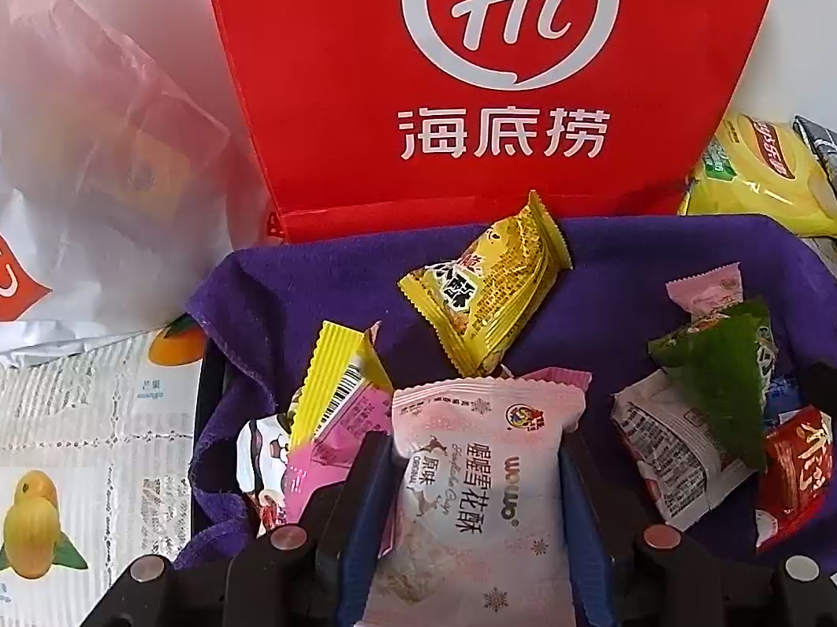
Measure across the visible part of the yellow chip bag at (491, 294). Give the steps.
Real span ≈ 7.9 cm
Edge pixels: (435, 332), (566, 246)
Apparent span = √((566 - 435)² + (332 - 246)²) = 157 px
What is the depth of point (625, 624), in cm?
6.3
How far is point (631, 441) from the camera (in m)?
0.202
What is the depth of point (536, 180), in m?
0.229
